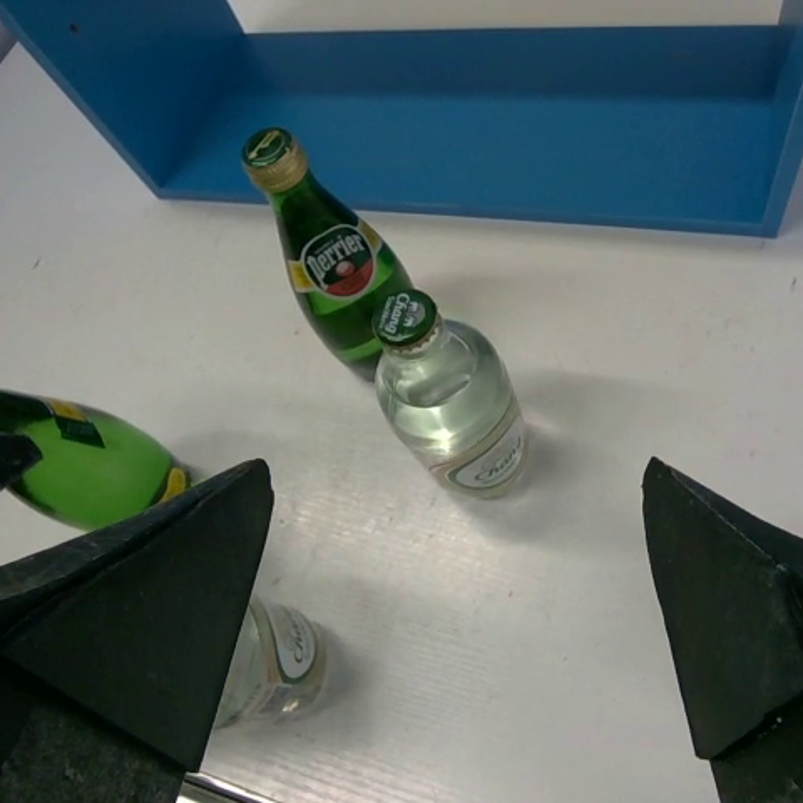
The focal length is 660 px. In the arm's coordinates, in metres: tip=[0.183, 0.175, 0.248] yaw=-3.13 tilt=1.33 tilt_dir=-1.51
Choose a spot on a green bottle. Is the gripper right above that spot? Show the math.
Green bottle: at (104, 469)
Going straight down, the gripper lands at: (564, 618)
Gap right in the image ≈ -0.240 m
Gap up in the image ≈ 0.073 m
Image right, in the arm's axes = (cos(yaw), sin(yaw)) = (cos(-3.13), sin(-3.13)) = (-1.000, -0.012)
Image up, in the arm's axes = (-sin(yaw), cos(yaw)) = (0.012, -1.000)
Move = gap right * image right + gap up * image up = -0.240 * (-1.000, -0.012) + 0.073 * (0.012, -1.000) = (0.241, -0.070) m
Goal = tip + move = (0.183, 0.175) + (0.241, -0.070) = (0.424, 0.105) m
Length of the move = sqrt(0.241^2 + (-0.070)^2) = 0.251 m
Lined up (within 0.02 m)? 0.251 >= 0.02, so no
